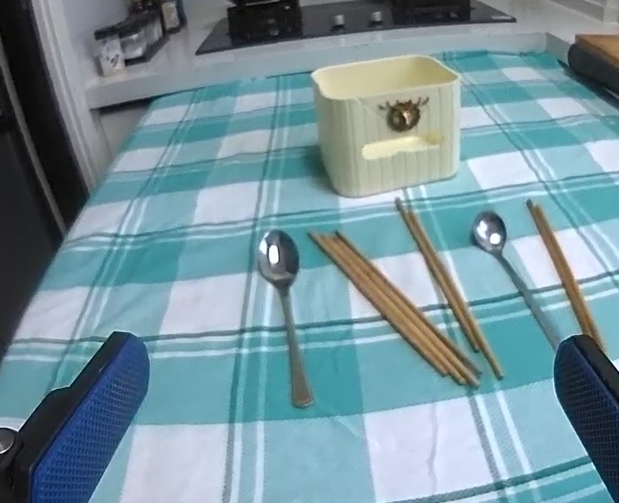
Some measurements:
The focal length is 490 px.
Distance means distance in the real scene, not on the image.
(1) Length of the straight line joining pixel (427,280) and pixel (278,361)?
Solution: 153 mm
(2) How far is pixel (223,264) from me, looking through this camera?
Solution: 489 mm
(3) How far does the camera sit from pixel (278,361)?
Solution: 382 mm
